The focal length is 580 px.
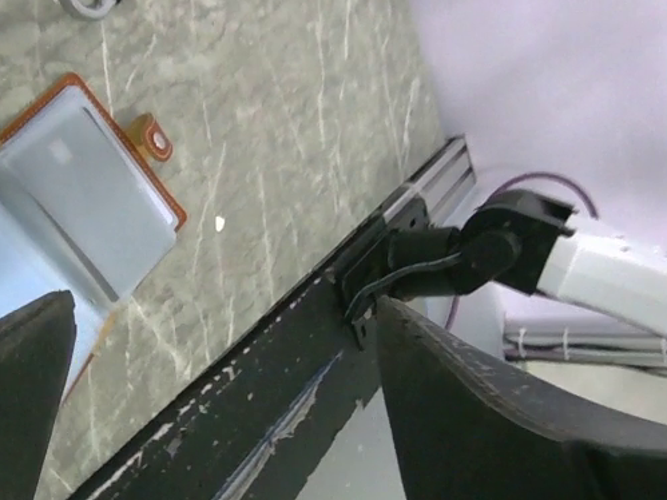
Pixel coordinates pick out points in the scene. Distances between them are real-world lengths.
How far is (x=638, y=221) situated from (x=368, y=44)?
397mm

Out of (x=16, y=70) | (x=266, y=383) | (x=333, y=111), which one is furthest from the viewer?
(x=333, y=111)

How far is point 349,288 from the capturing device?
0.48 metres

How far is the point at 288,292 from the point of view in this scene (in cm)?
42.9

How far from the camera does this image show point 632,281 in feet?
1.45

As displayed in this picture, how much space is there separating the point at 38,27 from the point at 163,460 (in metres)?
0.24

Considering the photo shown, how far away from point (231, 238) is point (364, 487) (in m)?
0.25

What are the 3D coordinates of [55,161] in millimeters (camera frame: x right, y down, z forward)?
(-129, -41, 251)

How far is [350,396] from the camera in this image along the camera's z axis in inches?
18.76

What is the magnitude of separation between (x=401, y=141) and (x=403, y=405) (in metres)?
0.52

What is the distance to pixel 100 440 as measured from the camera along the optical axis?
277 mm

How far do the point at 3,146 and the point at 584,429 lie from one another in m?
0.25

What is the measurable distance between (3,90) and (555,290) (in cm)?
39.7

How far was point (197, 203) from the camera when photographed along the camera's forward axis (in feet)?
1.15

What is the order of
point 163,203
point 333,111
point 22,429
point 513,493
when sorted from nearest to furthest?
point 513,493 < point 22,429 < point 163,203 < point 333,111

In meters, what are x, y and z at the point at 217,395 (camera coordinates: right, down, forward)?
(-0.072, 0.089, 0.351)

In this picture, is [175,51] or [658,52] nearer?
[175,51]

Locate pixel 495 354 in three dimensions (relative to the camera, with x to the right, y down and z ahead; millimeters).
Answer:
(209, 138, 803)

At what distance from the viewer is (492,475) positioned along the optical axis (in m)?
0.09

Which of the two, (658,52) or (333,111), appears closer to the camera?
(333,111)

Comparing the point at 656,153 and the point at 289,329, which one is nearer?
the point at 289,329

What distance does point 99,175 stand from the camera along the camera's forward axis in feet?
0.88

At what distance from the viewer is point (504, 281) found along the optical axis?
1.558 ft
